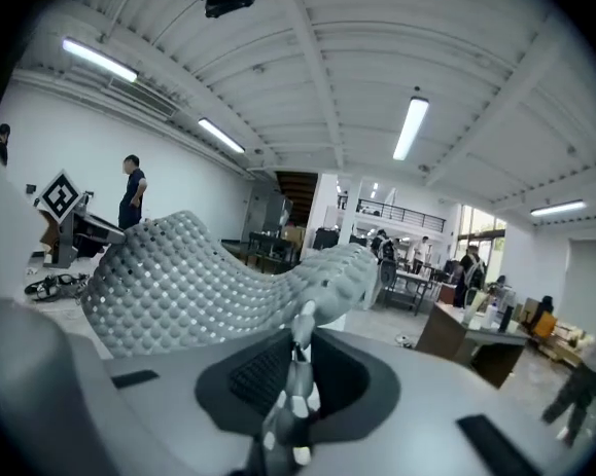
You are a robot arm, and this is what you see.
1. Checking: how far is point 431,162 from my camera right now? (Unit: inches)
90.2 in from the camera.
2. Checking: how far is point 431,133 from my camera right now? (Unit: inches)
66.9 in from the camera.
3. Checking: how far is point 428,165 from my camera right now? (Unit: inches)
93.8 in from the camera.
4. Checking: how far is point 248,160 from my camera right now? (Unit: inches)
150.1 in from the camera.
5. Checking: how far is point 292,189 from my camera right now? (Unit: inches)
169.6 in from the camera.
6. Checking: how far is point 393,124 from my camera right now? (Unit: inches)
79.1 in from the camera.
